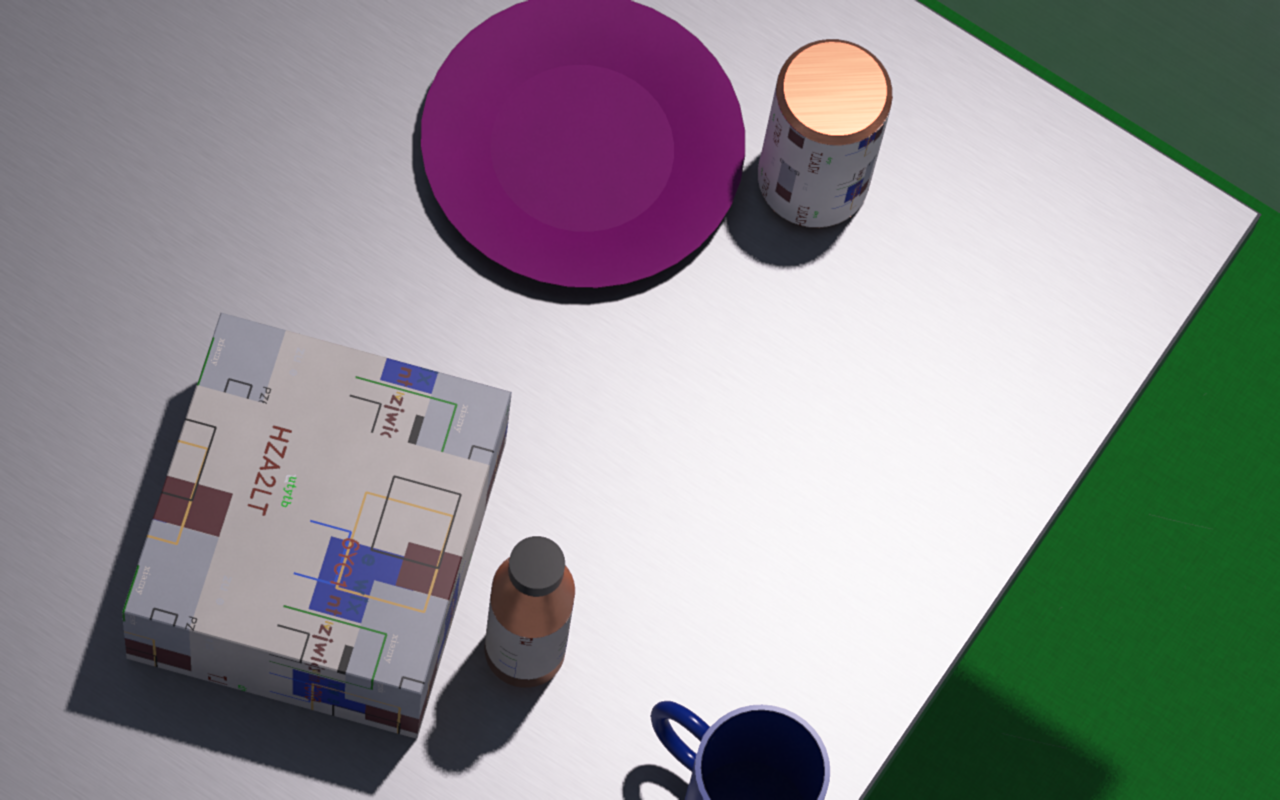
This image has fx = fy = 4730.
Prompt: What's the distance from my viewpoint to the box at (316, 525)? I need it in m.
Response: 2.58 m.

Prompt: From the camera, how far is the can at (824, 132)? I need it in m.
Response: 2.65 m.

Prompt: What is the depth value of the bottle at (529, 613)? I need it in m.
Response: 2.54 m.

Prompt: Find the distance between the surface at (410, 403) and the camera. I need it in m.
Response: 2.62 m.

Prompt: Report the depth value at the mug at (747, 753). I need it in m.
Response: 2.62 m.

